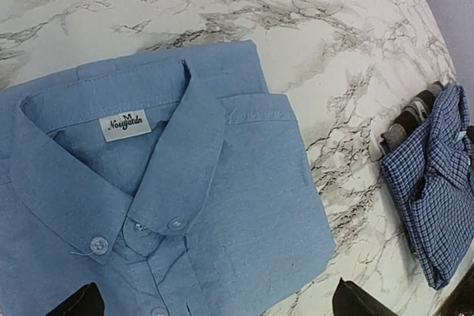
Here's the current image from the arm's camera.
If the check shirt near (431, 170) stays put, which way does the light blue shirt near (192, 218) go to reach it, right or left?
Right.
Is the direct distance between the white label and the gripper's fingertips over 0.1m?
Yes.
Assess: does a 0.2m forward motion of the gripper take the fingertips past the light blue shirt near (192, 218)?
Yes.
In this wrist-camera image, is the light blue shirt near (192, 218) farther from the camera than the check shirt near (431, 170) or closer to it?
Closer.
